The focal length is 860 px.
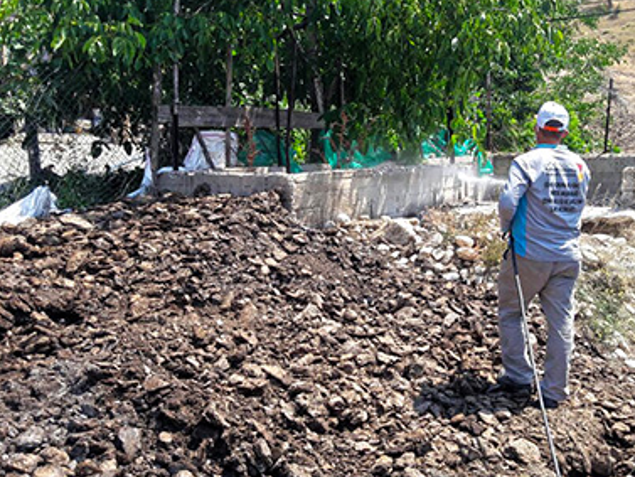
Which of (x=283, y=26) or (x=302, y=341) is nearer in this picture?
(x=302, y=341)

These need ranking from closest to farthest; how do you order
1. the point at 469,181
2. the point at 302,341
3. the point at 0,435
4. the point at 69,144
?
1. the point at 0,435
2. the point at 302,341
3. the point at 69,144
4. the point at 469,181

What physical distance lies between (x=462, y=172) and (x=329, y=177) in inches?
106

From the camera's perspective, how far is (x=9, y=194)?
7241 millimetres

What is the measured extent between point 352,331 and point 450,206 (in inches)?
157

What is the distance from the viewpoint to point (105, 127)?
7.86 meters

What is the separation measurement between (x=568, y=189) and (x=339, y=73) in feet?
13.4

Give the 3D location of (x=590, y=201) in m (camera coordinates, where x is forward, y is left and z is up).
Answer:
(10.52, -3.38, 0.46)

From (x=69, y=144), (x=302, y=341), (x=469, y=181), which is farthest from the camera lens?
(x=469, y=181)

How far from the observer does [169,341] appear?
4823mm

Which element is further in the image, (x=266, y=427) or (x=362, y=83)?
(x=362, y=83)

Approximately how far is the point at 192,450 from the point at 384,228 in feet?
11.8

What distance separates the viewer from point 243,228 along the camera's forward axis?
626cm

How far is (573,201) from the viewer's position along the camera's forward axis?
4.67 m

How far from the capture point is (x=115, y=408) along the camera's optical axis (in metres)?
4.21

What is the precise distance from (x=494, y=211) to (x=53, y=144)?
4.02m

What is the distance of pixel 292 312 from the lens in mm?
5483

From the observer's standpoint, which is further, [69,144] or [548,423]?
[69,144]

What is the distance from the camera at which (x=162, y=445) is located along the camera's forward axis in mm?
4039

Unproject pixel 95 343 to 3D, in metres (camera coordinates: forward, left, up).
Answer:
(4.76, 1.21, -0.57)

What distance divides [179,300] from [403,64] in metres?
3.77

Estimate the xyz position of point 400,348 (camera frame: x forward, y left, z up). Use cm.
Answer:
(532, -51, -68)

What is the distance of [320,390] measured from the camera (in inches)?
182
